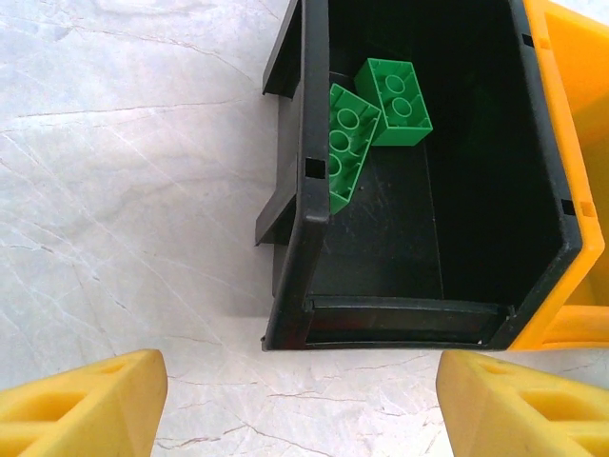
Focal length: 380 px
With the gripper at the image centre, which of its sides is less likely to bump the black bin seen at (x=455, y=237), right or left?
left
If the robot shifts sideways to the camera's left, does it go toward or away from the orange-yellow bin seen at (x=572, y=43)?
away from
A puck slides from the black bin seen at (x=455, y=237) horizontally toward the right border of the image. Will it go over the image's central vertical line?
no
